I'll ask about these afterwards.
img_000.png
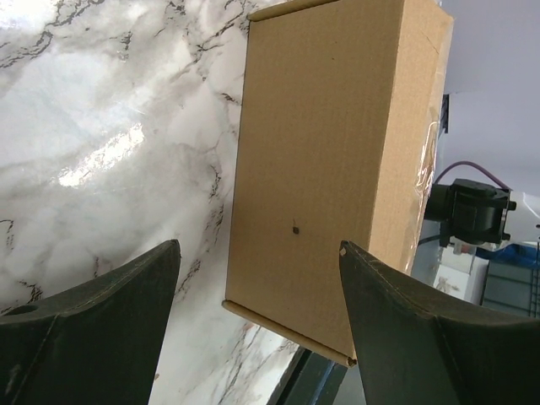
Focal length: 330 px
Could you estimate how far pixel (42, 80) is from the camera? around 115 mm
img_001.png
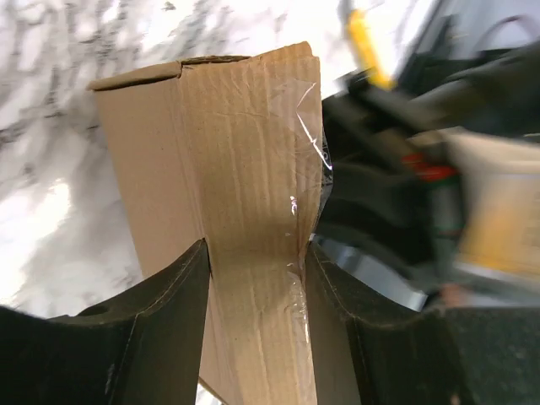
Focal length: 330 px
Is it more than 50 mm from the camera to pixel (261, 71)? yes
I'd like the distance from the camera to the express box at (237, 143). around 117 mm
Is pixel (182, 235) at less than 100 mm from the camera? no
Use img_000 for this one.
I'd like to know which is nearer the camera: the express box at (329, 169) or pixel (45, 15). pixel (45, 15)
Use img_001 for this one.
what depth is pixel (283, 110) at around 114 mm
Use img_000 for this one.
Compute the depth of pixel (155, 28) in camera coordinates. around 147 mm
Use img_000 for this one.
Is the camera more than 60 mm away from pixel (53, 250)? yes
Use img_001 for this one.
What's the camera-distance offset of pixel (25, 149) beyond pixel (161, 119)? around 51 mm
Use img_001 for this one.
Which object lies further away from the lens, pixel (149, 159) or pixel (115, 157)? pixel (115, 157)
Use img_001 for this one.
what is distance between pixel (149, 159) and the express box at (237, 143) around 58 mm
